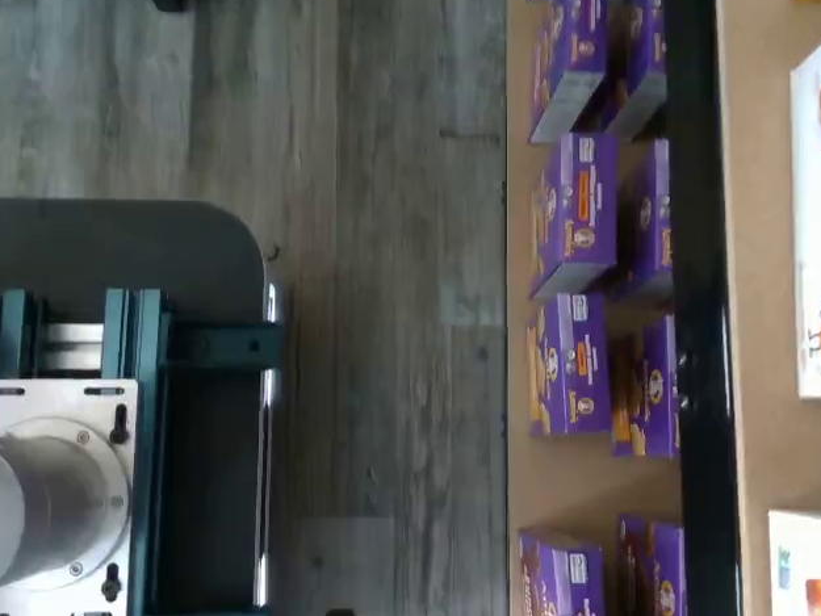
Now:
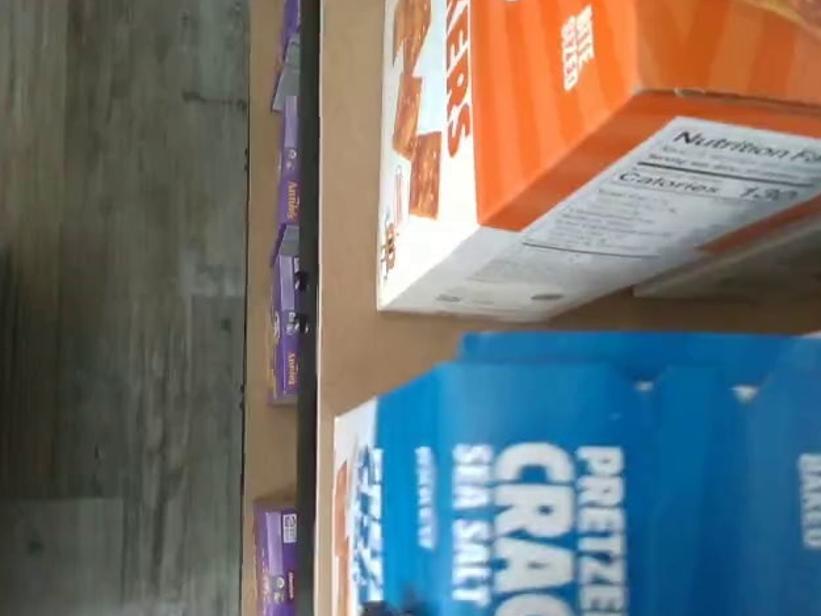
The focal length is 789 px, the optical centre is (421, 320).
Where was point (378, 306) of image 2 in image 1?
[802, 393]
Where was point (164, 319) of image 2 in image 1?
[427, 349]
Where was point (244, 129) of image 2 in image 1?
[498, 162]
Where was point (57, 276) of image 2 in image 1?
[332, 309]
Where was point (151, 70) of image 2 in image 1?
[412, 111]
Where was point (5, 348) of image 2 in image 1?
[290, 376]
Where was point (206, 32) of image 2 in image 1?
[461, 70]
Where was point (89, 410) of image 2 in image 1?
[363, 434]
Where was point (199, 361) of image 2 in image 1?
[459, 389]
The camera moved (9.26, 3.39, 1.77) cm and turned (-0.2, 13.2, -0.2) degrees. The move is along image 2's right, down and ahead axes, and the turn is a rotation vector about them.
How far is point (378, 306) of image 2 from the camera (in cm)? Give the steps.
Match in image 1: (802, 393)
Lens distortion: small
With the camera's turn undone = (802, 393) rotated by (0.2, -13.2, 0.2) degrees = (597, 386)
Shift in x = 597 - 378 = 219 px
Pixels from centre = 597 - 421 = 176 px
Depth = (focal length * move right - pixels from centre * move ahead) / shift = (789 * 9.26 - 176 * 1.77) / 219 = (7306.14 - 311.52) / 219 = 6994.62 / 219 = 31.9 cm
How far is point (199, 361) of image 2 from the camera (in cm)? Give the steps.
Match in image 1: (459, 389)
Lens distortion: small
With the camera's turn undone = (459, 389) rotated by (0.2, -13.2, 0.2) degrees = (275, 387)
Shift in x = 275 - 199 = 76 px
Pixels from centre = 275 - 421 = -146 px
Depth = (focal length * move right - pixels from centre * move ahead) / shift = (789 * 9.26 - (-146) * 1.77) / 76 = (7306.14 - (-258.42)) / 76 = 7564.56 / 76 = 99.5 cm
